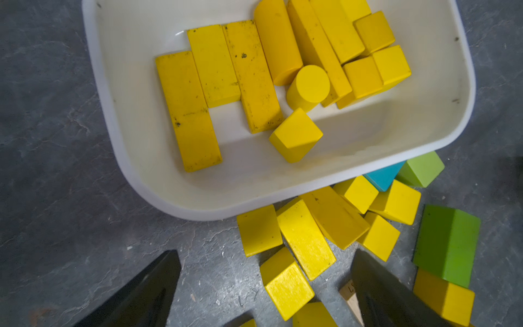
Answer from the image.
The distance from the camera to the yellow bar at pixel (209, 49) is 0.15 m.
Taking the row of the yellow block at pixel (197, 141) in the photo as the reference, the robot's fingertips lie below it.
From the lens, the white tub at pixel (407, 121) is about 0.16 m away.
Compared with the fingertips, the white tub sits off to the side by 0.13 m to the right.
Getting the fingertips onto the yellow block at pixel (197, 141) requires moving 0.05 m to the left, 0.03 m up and 0.07 m forward.
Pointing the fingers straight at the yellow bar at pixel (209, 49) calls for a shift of 0.05 m to the left and 0.10 m up.
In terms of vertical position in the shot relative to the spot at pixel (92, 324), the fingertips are further up.
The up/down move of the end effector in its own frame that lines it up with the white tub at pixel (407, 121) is 0.04 m up.
